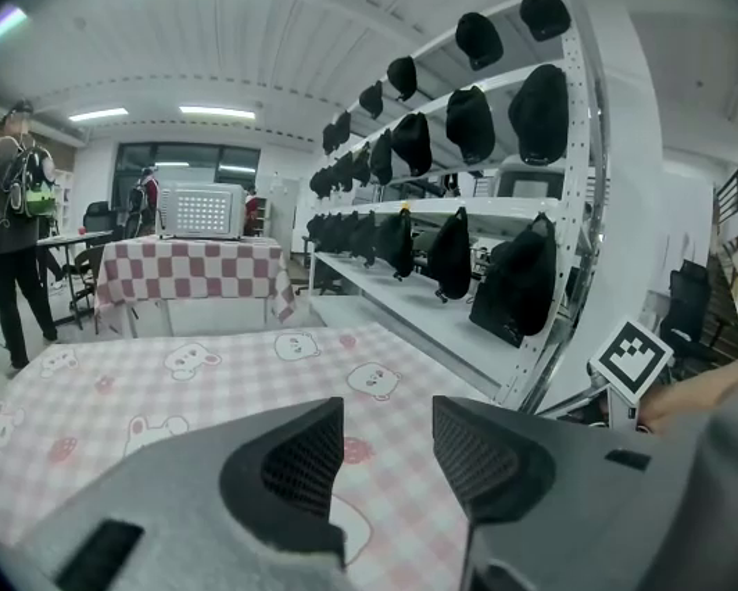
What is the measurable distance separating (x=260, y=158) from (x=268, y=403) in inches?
215.74

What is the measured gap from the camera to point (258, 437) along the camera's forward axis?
0.226 feet

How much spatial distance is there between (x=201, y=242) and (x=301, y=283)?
2.37 metres

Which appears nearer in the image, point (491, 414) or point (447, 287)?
point (491, 414)

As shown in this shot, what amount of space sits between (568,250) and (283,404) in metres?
0.58

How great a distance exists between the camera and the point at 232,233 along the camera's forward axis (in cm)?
92.6

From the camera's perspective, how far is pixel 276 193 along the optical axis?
13.666 feet

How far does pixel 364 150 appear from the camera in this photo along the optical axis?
3.492 ft

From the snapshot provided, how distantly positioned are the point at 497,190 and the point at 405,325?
4.243ft

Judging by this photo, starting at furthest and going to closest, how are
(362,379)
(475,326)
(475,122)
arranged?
(475,326) → (475,122) → (362,379)

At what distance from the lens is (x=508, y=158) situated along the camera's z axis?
57.7 centimetres

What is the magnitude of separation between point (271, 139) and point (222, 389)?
5634mm

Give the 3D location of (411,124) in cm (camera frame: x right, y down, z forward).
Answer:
(14.8, -65.4, 65.4)

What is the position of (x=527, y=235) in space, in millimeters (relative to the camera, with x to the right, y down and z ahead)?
(320, -125, 348)

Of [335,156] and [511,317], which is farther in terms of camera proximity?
[335,156]

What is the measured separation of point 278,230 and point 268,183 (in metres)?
1.07

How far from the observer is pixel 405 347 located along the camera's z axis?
1.372 feet

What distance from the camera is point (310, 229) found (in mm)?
1802

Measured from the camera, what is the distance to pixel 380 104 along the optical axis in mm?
947

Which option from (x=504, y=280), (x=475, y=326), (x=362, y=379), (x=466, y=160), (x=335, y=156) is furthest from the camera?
(x=335, y=156)

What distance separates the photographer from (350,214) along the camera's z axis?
1.24m

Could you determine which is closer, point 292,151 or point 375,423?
point 375,423

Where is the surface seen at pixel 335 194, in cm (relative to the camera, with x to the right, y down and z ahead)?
(-28.2, -80.9, 159.1)
